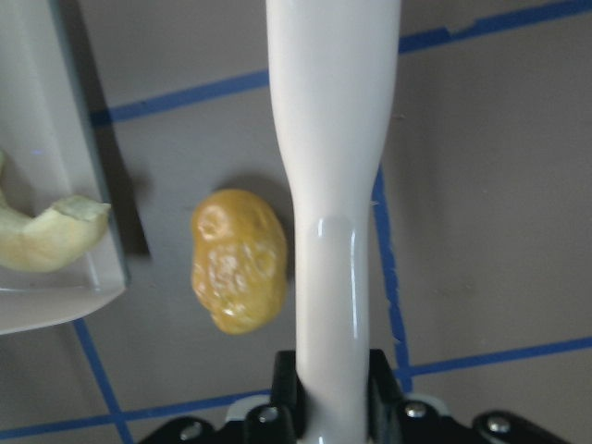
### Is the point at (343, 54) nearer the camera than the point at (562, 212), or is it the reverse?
Looks like the point at (343, 54).

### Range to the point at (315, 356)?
Its depth is about 13.1 cm.

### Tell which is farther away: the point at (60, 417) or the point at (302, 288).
The point at (60, 417) is the more distant one.

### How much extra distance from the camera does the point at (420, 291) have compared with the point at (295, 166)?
By about 17.9 cm.

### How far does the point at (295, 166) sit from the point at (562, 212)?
Approximately 24.0 cm.

